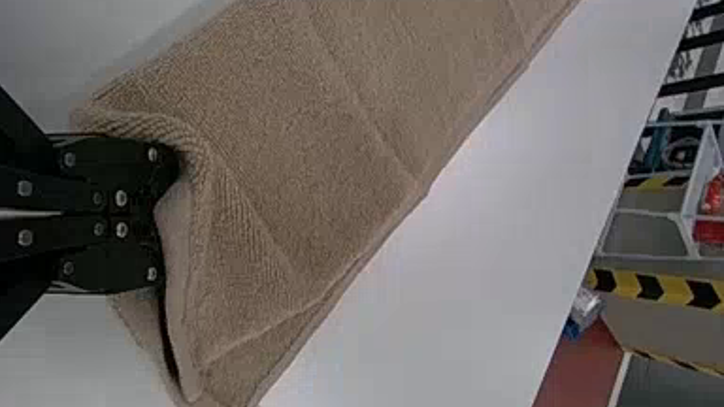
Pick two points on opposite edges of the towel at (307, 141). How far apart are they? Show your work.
True size: about 17.2 cm
Opposite edges: (178, 41), (403, 216)
Size in pixels = sqrt((403 - 178)^2 + (216 - 41)^2) = 285 px
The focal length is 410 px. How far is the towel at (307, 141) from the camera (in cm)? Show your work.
Distance = focal length * true size / size in pixels = 410 * 17.2 / 285 = 24.7 cm
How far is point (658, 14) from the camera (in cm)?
57.4
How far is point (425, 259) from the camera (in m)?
0.30
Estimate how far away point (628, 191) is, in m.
2.27
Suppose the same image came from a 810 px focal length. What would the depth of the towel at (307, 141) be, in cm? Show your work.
Distance = focal length * true size / size in pixels = 810 * 17.2 / 285 = 48.9 cm
